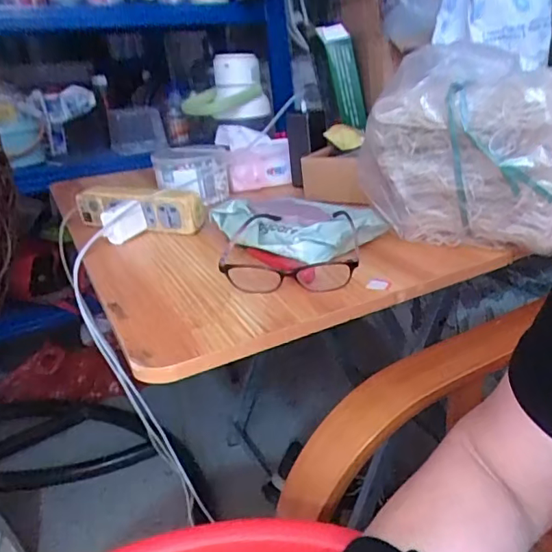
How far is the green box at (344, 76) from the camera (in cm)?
94.7
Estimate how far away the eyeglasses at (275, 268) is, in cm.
57.8
